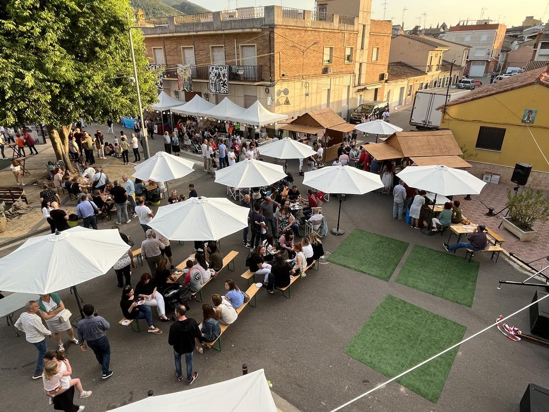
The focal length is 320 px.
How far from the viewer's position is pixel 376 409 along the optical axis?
564cm

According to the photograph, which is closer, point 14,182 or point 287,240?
point 287,240

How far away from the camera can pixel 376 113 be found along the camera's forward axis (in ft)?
98.0

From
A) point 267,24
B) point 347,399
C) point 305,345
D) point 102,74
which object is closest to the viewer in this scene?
point 347,399

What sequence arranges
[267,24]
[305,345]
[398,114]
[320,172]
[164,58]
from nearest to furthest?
1. [305,345]
2. [320,172]
3. [267,24]
4. [164,58]
5. [398,114]

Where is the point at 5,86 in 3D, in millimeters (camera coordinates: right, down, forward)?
(-8890, -3950, 10633)

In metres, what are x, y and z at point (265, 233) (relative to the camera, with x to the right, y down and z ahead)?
(-0.28, 0.85, 10.06)

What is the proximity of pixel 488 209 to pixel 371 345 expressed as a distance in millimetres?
9614

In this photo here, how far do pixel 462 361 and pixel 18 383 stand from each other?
8671mm

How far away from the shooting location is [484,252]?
414 inches

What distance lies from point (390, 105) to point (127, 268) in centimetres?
3719

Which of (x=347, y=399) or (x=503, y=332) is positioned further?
(x=503, y=332)

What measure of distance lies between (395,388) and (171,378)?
4254mm

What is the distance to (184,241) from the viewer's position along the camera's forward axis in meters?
11.2

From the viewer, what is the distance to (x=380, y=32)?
3228 cm

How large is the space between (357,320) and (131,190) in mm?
9307

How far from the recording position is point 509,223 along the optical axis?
11812 mm

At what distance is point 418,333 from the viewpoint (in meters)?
7.26

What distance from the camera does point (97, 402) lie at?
18.8 ft

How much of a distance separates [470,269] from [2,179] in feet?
68.4

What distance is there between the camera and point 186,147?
869 inches

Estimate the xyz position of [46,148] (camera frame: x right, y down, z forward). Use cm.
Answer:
(-1528, -388, 2158)
